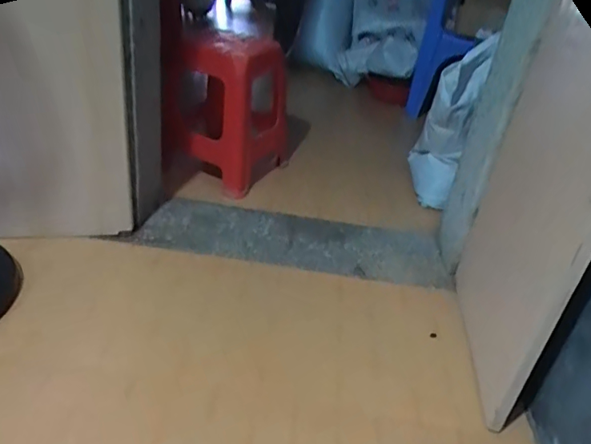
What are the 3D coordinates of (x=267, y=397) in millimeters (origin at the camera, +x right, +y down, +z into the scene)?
(-58, 359, 1033)

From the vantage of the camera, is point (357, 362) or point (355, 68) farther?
point (355, 68)

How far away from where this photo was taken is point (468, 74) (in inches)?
59.15

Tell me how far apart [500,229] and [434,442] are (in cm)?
53.5

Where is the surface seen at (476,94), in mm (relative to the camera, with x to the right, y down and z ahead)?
(514, -361, 1432)

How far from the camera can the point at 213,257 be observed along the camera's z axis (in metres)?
1.340

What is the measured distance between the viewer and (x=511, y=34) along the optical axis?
1.173 meters

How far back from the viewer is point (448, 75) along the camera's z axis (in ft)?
5.174

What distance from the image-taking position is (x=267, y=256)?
56.23 inches

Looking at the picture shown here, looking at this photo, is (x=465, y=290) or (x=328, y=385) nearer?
(x=328, y=385)

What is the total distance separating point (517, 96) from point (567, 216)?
0.440 metres

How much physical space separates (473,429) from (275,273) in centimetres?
57.6

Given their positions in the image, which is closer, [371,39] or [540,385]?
[540,385]

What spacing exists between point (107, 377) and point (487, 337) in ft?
2.681

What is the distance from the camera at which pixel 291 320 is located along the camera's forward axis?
3.879 ft

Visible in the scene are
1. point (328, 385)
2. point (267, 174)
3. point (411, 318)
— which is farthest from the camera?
point (267, 174)

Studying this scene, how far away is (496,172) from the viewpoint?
4.085ft

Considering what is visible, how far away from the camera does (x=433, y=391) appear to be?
3.502ft

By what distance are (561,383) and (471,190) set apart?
528 mm

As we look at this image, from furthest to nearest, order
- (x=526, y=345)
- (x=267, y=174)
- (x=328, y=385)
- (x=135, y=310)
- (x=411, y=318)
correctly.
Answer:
(x=267, y=174), (x=411, y=318), (x=135, y=310), (x=328, y=385), (x=526, y=345)

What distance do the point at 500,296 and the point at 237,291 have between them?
60.5 centimetres

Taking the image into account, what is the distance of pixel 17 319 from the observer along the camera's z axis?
1112mm

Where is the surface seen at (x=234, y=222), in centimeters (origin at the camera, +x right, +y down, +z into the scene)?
(-17.5, 0.1, 143.7)
